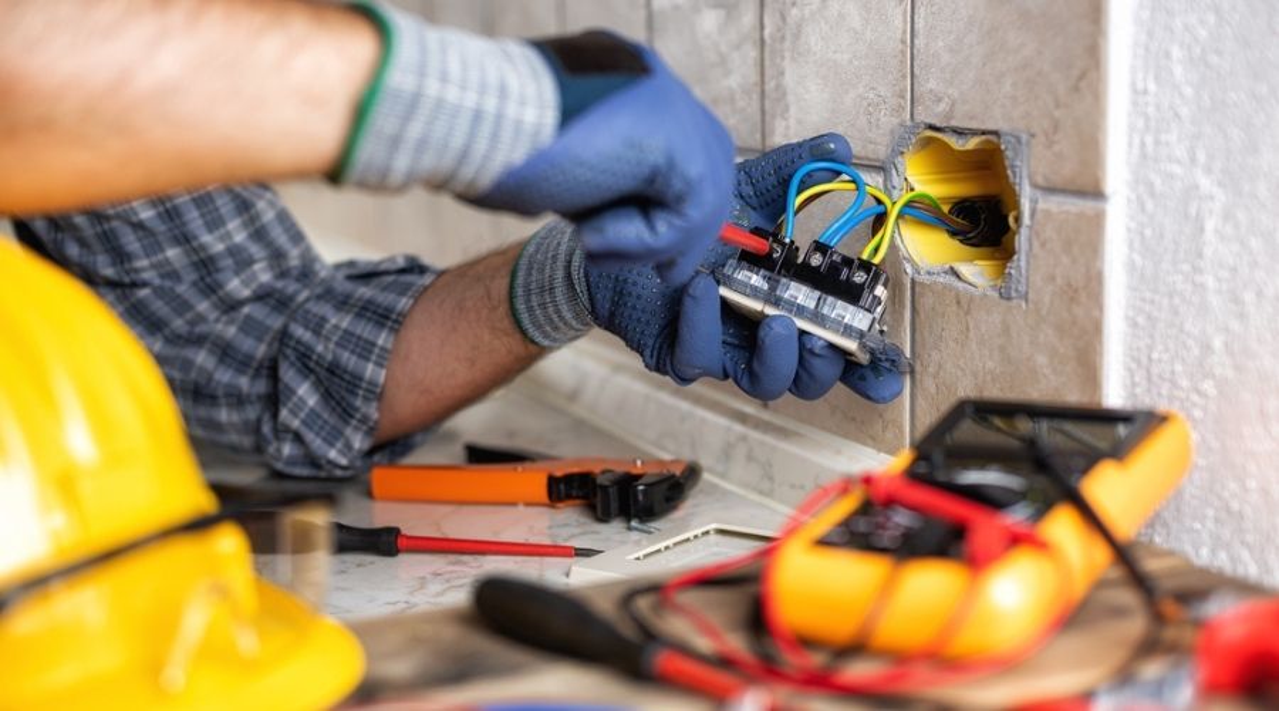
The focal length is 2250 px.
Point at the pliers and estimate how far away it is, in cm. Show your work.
Position in the image: (543, 482)
Edges: (370, 477), (694, 485)
Span in the image = sqrt((694 - 370)**2 + (485 - 477)**2) = 324 px
Real span ~ 18.8 cm
Depth = focal length * real span / span in the image = 2250 * 18.8 / 324 = 130.6 cm
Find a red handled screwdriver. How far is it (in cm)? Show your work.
Position in the image: (439, 543)
Edges: (334, 538), (601, 552)
Span in the image = sqrt((601 - 334)**2 + (552 - 538)**2) = 267 px
Real span ~ 14.6 cm
Depth = focal length * real span / span in the image = 2250 * 14.6 / 267 = 123.0 cm
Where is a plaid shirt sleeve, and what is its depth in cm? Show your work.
Position in the image: (247, 320)
Edges: (17, 221), (421, 434)
Span in the image = sqrt((421 - 17)**2 + (434 - 221)**2) = 457 px
Real span ~ 30.1 cm
Depth = focal length * real span / span in the image = 2250 * 30.1 / 457 = 148.2 cm
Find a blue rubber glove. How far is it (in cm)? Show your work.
Position in the image: (728, 333)
Edges: (589, 287), (898, 350)
Span in the image = sqrt((898 - 589)**2 + (350 - 287)**2) = 315 px
Real span ~ 16.9 cm
Depth = focal length * real span / span in the image = 2250 * 16.9 / 315 = 120.7 cm
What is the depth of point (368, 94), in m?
0.957
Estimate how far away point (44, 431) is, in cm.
89.3
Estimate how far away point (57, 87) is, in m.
0.975
